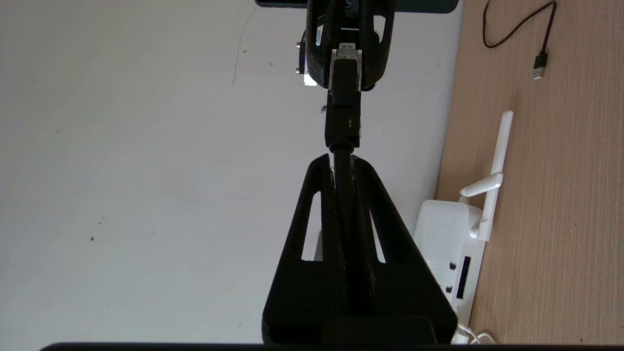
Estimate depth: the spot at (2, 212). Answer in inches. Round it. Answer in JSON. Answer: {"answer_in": 17}
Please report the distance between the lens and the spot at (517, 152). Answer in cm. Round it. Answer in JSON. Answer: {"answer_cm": 40}
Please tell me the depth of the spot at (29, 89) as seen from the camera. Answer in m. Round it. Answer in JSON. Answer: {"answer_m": 0.46}
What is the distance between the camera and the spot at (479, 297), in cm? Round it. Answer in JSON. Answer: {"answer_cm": 41}
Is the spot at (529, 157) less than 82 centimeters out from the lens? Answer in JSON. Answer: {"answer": true}
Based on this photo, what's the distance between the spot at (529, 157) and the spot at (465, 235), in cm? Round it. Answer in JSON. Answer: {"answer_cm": 12}
